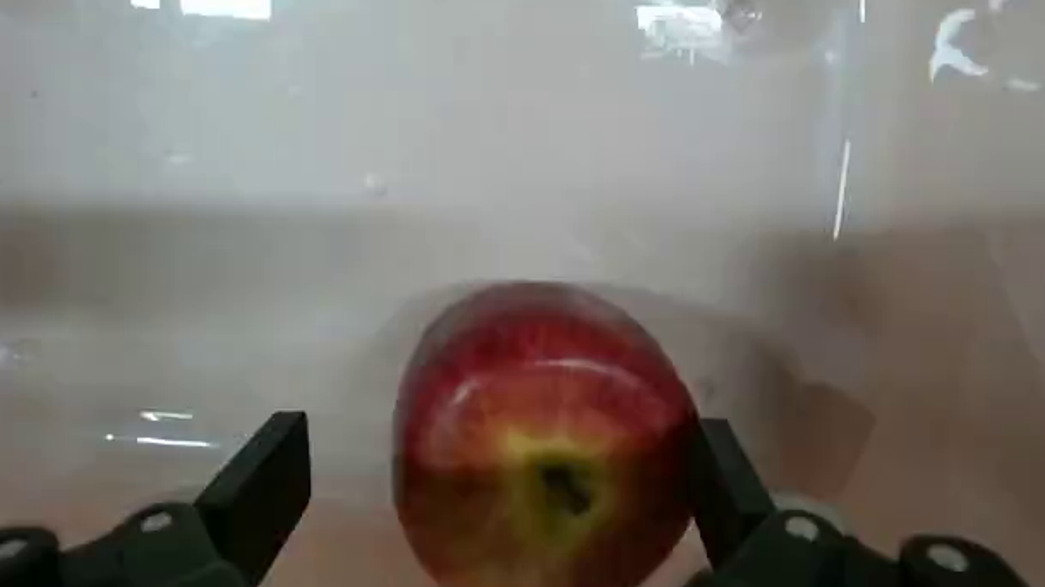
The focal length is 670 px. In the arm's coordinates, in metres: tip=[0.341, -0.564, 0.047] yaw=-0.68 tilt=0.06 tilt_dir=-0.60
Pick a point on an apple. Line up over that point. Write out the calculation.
Apple: pixel (544, 416)
Spot straight below the gripper: (503, 426)
Gap right in the picture ≈ 0.009 m
Gap up in the picture ≈ 0.011 m
Picture right, in the arm's axes = (cos(yaw), sin(yaw)) = (cos(-0.68), sin(-0.68)) = (0.778, -0.629)
Picture up, in the arm's axes = (-sin(yaw), cos(yaw)) = (0.629, 0.778)
Move = gap right × picture right + gap up × picture up = 0.009 × (0.778, -0.629) + 0.011 × (0.629, 0.778) = (0.014, 0.003) m
Goal = tip + move = (0.341, -0.564) + (0.014, 0.003) = (0.355, -0.561) m
Length of the move = √(0.014² + 0.003²) = 0.014 m
Lined up to begin with (within 0.02 m)? 0.014 < 0.02, so yes
